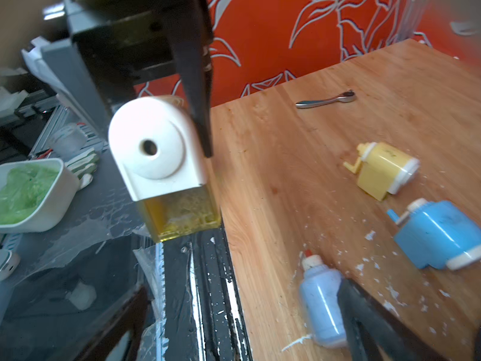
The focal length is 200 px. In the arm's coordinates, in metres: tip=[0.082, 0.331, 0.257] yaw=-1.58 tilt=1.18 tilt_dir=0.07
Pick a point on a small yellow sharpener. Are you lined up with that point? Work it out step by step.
Small yellow sharpener: at (388, 167)
Going straight down, the gripper lands at: (275, 337)
Error right in the picture ≈ 0.197 m
Error up in the picture ≈ 0.192 m
Picture right, in the arm's axes = (cos(yaw), sin(yaw)) = (cos(-1.58), sin(-1.58)) = (-0.009, -1.000)
Picture up, in the arm's axes = (-sin(yaw), cos(yaw)) = (1.000, -0.009)
Move = error right · picture right + error up · picture up = 0.197 · (-0.009, -1.000) + 0.192 · (1.000, -0.009) = (0.190, -0.199) m
New position = tip + move = (0.082, 0.331) + (0.190, -0.199) = (0.272, 0.132) m
Distance to move = √(0.190² + (-0.199)²) = 0.275 m
Lined up (within 0.02 m)? 0.275 ≥ 0.02, so no
